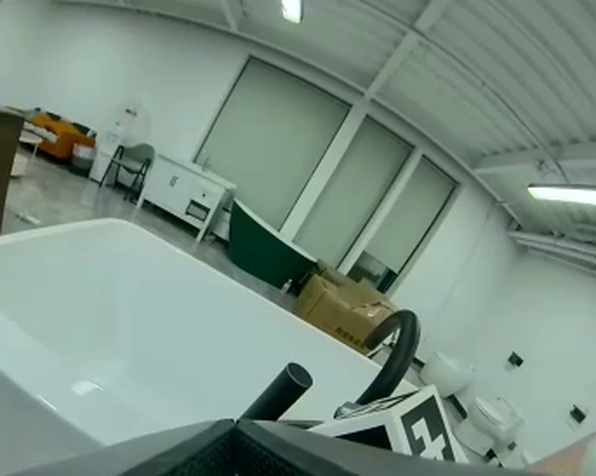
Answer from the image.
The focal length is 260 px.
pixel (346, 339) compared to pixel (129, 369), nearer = Pixel (129, 369).
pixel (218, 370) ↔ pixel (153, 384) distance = 24.7 centimetres.
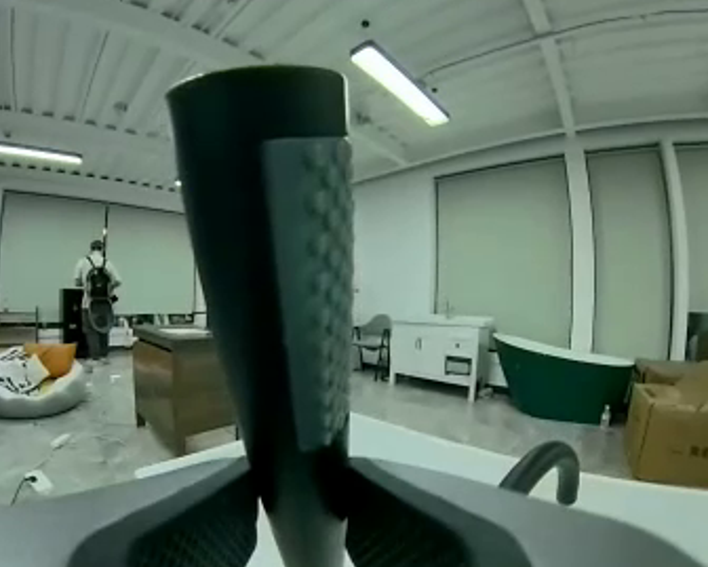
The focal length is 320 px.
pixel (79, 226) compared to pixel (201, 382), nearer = Pixel (201, 382).
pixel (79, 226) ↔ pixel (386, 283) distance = 491.1 centimetres.
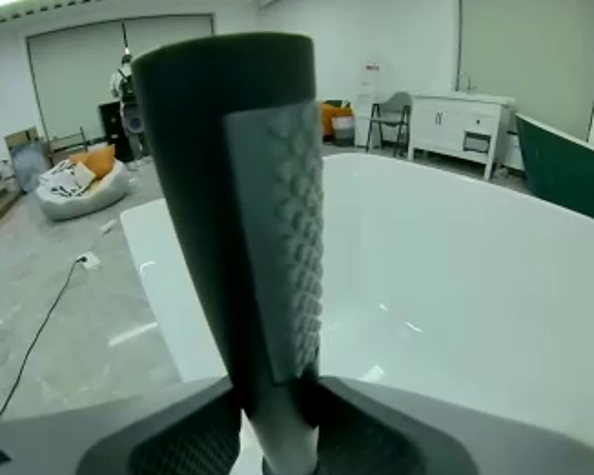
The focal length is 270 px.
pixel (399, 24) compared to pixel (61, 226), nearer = Pixel (61, 226).
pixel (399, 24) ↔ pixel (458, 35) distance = 83.1 centimetres.
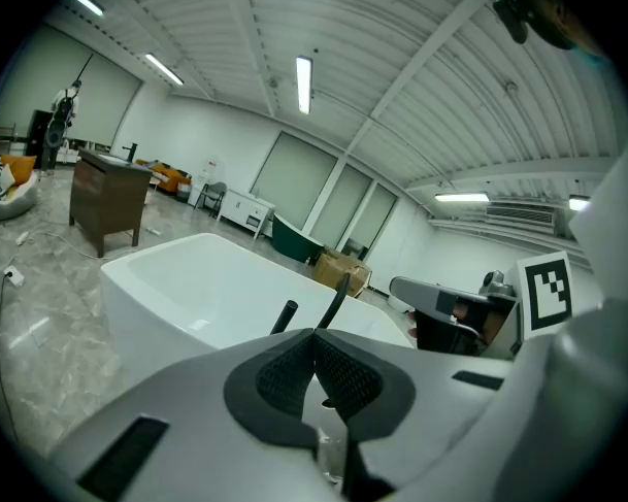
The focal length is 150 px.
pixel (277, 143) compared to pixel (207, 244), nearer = Pixel (207, 244).
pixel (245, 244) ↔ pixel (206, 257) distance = 197.5 centimetres.
